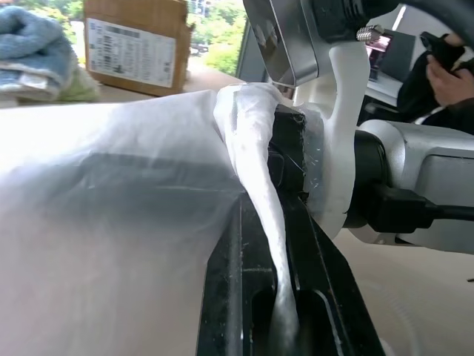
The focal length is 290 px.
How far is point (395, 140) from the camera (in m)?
0.124
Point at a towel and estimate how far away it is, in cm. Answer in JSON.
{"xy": [38, 59], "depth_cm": 29.3}
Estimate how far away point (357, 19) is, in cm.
10.1
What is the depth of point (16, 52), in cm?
28.0
